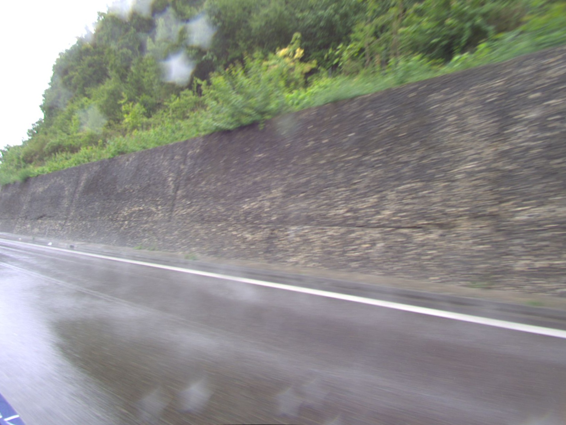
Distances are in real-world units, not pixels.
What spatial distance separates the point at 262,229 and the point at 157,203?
18.4 ft

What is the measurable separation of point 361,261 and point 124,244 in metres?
10.3

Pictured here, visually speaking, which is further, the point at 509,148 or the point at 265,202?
the point at 265,202

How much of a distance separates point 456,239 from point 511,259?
876 mm

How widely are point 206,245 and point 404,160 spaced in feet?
20.3

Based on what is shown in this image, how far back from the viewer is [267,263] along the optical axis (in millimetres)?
8994

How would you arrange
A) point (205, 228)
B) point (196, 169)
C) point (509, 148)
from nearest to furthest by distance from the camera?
point (509, 148), point (205, 228), point (196, 169)

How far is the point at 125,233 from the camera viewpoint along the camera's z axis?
14.0m

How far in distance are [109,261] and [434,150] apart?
9623mm

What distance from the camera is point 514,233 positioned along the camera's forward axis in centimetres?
608

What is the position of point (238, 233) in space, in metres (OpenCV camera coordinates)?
(-1.26, 0.58, 9.87)

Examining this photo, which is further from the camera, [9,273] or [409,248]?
[9,273]

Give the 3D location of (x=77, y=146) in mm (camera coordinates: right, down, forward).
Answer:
(-21469, -6711, 35682)

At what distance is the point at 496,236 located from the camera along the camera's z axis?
6216 millimetres

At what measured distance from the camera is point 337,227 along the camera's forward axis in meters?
8.10

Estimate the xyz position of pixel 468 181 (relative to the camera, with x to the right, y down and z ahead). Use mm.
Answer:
(3385, -553, 6656)

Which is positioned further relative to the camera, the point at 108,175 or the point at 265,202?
the point at 108,175

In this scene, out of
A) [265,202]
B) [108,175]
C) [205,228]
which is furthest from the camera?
[108,175]

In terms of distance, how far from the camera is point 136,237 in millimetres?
13397

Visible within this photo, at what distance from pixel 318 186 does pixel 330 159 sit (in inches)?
27.6

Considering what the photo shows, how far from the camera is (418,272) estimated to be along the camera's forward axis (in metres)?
6.78

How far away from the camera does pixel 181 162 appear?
12.8m

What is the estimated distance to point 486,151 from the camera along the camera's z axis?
6619 millimetres
